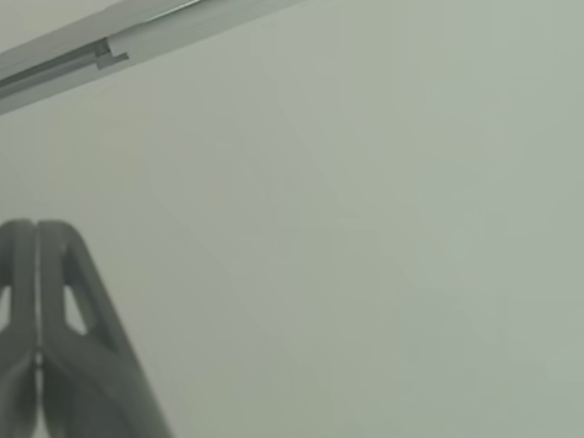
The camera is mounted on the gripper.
distant one of the point at (439, 387), the point at (449, 179): the point at (439, 387)
range to the point at (445, 379): 118.5 cm
the point at (349, 361) depth: 111.5 cm
nearer the camera, the point at (299, 414) or the point at (358, 2): the point at (358, 2)
distance between the point at (358, 2) and the point at (439, 387): 64.7 cm
the point at (434, 35) camera depth: 82.8 cm
